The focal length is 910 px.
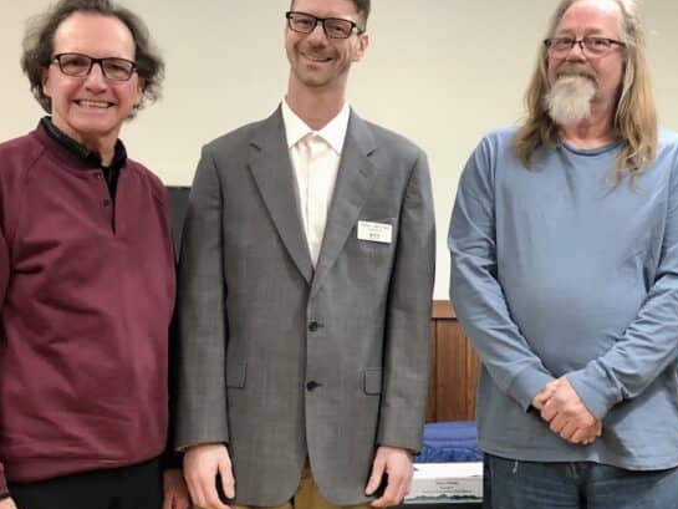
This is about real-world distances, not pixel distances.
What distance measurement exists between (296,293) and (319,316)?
7 cm

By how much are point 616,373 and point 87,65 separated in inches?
46.0

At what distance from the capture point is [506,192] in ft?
6.34

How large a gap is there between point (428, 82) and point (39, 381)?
141 inches

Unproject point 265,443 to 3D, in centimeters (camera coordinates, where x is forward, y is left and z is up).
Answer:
(180, 15, -38)

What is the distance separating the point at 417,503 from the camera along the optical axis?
6.79 feet

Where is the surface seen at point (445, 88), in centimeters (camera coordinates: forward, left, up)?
(489, -58, 88)

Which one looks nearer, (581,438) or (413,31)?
(581,438)

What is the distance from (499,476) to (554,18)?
99cm

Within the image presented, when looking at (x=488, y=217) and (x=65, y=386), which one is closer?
(x=65, y=386)

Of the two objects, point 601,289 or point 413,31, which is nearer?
point 601,289

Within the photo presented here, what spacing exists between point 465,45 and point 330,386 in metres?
3.46

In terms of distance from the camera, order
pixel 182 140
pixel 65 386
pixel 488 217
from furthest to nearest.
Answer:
1. pixel 182 140
2. pixel 488 217
3. pixel 65 386

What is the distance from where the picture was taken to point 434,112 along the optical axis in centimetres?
487

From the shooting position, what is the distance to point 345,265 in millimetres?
1855

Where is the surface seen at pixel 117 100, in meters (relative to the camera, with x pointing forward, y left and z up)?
(1.80, 0.42, 0.29)

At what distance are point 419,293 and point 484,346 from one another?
18cm

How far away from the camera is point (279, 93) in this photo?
466cm

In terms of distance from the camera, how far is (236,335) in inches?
73.1

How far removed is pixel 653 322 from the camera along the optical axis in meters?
1.76

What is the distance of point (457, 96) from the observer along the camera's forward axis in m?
4.90

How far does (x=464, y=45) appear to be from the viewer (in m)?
4.90

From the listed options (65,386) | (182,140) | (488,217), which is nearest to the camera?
(65,386)
